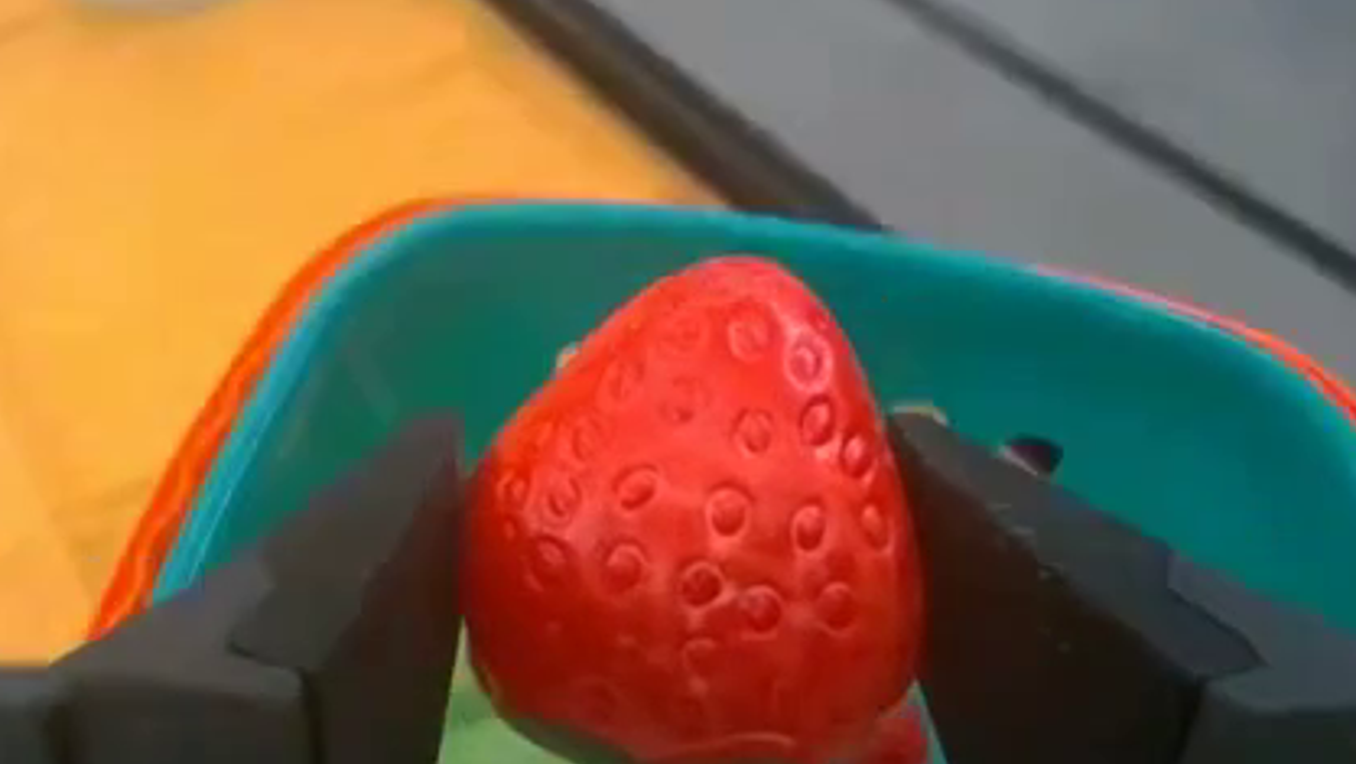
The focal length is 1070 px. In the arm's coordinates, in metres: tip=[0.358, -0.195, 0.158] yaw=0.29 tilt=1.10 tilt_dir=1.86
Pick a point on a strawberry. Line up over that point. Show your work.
Strawberry: pixel (697, 521)
Where the gripper would land: (665, 494)
Error right in the picture ≈ 0.000 m
Error up in the picture ≈ -0.013 m
Picture right, in the arm's axes = (cos(yaw), sin(yaw)) = (cos(0.29), sin(0.29)) = (0.958, 0.286)
Picture up, in the arm's axes = (-sin(yaw), cos(yaw)) = (-0.286, 0.958)
Move = error right × picture right + error up × picture up = 0.000 × (0.958, 0.286) + (-0.013) × (-0.286, 0.958) = (0.004, -0.012) m
Target = tip + move = (0.358, -0.195) + (0.004, -0.012) = (0.362, -0.207) m
Distance to move = √(0.004² + (-0.012)²) = 0.013 m
Lined up before moving (within 0.02 m)? 0.013 < 0.02, so yes
